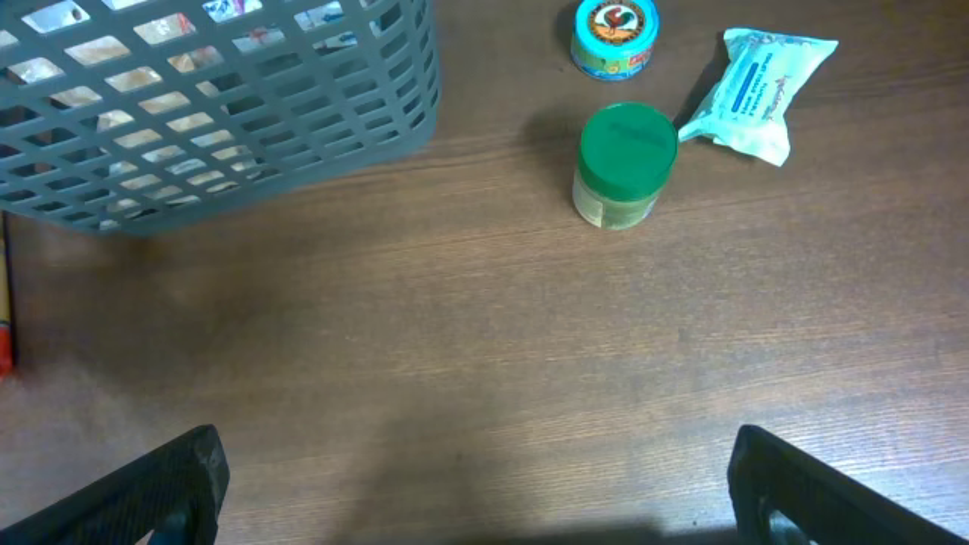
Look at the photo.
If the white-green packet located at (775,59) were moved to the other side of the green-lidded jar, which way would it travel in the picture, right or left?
left

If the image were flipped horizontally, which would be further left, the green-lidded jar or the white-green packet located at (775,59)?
the white-green packet

